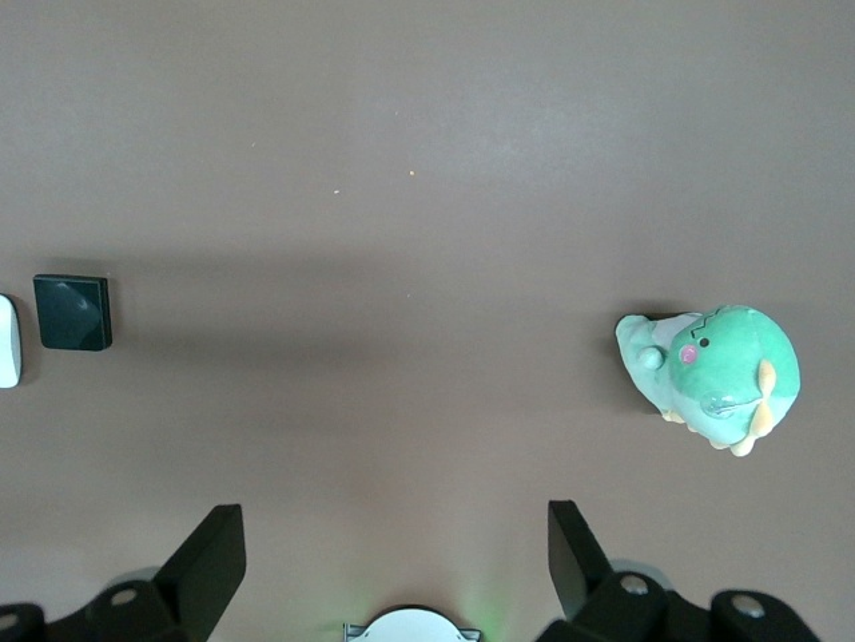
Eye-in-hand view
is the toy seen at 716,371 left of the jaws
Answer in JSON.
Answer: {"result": false}
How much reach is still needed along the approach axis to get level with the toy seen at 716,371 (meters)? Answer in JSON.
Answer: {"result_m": 0.271}
